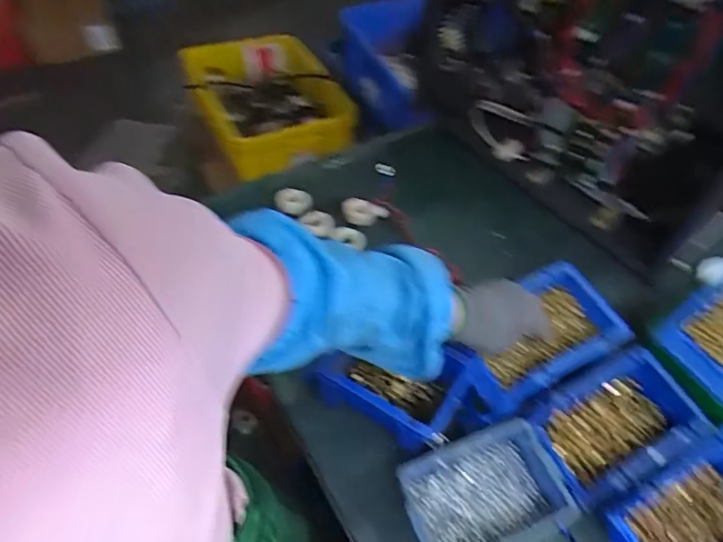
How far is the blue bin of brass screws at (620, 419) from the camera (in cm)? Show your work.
Opposite edges: (563, 482), (691, 398)
Actual size ~ 16.4 cm
Size in the image = sqrt((691 - 563)**2 + (482 - 398)**2) = 153 px
Focal length ~ 490 px
Depth = focal length * actual size / size in the image = 490 * 16.4 / 153 = 52.5 cm
